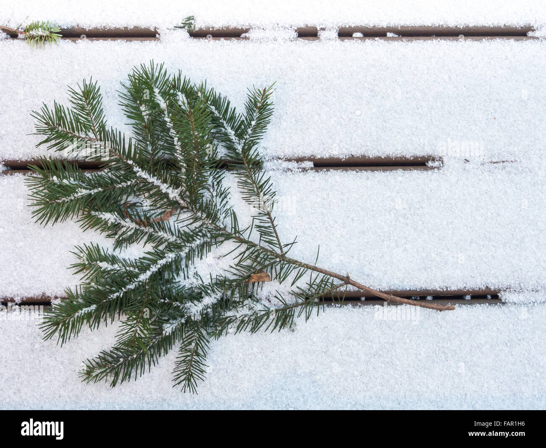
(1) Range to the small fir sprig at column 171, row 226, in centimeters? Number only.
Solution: 52
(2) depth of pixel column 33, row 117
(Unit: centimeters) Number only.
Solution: 52
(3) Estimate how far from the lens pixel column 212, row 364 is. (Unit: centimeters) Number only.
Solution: 52
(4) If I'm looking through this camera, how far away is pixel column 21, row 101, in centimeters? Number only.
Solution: 53
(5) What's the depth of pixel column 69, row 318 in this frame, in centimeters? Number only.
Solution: 47
